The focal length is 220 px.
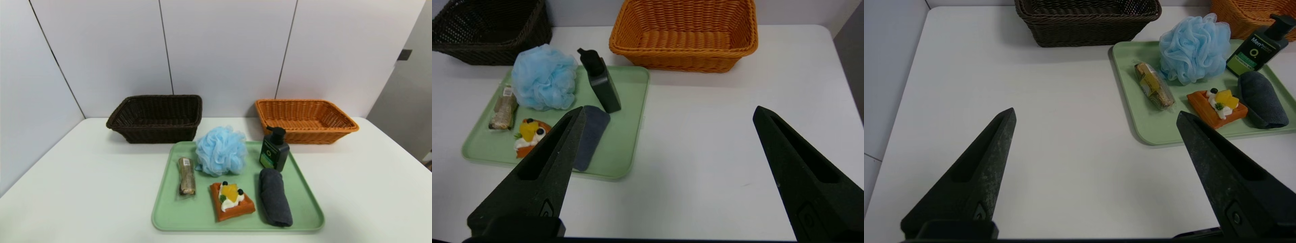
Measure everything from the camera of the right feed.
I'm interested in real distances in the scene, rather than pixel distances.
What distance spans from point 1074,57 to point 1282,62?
1.760ft

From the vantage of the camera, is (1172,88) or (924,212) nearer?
(924,212)

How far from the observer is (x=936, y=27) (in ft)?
1.659

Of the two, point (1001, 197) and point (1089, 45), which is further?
point (1089, 45)

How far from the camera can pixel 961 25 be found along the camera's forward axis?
516 mm

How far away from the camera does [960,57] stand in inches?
18.28

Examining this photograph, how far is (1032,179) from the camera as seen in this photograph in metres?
0.349

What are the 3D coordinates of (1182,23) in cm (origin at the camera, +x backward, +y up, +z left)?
(-42.7, 19.7, -20.4)

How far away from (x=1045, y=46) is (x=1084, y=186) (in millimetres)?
324

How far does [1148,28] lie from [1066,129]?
37.8cm

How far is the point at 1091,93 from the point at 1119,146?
4.94 inches

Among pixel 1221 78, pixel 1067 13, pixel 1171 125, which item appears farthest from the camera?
pixel 1067 13

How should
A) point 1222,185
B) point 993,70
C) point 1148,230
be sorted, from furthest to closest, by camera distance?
point 993,70 > point 1148,230 > point 1222,185

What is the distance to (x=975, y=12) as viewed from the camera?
1.788 ft

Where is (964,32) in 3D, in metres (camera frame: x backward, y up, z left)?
(-0.505, 0.210, 0.269)

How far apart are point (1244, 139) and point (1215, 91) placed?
114 mm

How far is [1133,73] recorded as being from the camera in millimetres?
483

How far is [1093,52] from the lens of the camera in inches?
20.05

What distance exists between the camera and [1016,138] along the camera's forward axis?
38.3 cm

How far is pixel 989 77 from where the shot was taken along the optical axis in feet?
1.460

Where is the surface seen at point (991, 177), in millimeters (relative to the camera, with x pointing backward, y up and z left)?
(-88, -22, 36)

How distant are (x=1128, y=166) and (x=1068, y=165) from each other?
0.102 metres

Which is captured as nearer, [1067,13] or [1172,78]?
[1172,78]
